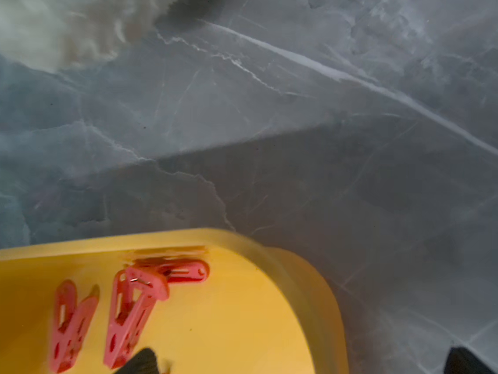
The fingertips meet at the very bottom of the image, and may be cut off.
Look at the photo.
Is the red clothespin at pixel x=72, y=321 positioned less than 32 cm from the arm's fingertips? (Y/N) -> Y
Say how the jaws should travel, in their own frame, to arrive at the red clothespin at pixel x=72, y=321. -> left: 15.6 cm, down: 7.7 cm and forward: 8.5 cm
